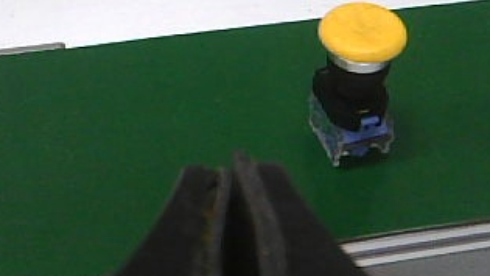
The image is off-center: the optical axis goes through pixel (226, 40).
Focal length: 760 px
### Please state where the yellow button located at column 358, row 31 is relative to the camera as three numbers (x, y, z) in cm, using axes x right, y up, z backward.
5.6, 0.4, -32.7

